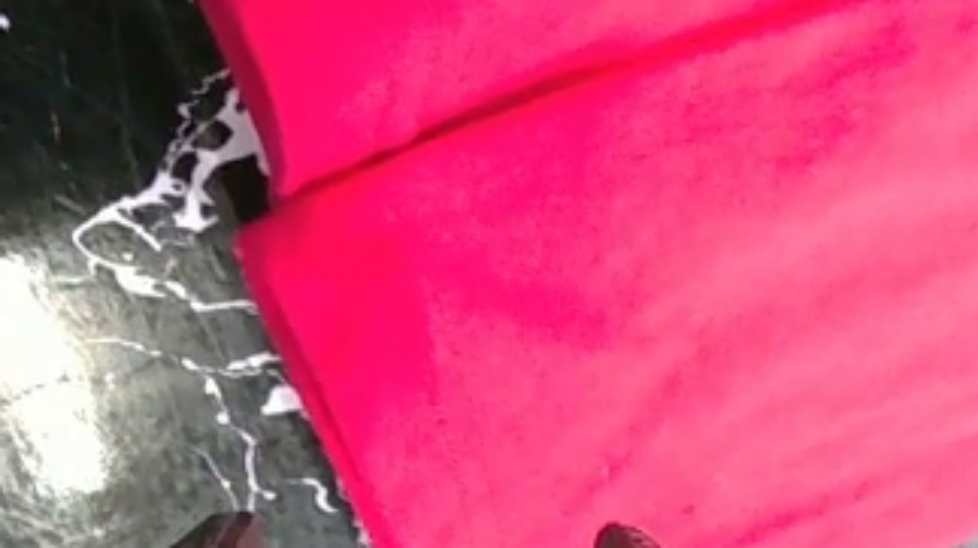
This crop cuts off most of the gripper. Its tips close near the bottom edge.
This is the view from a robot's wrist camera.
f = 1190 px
fingertip-to-cloth at pixel (843, 122) distance:
0.106 metres
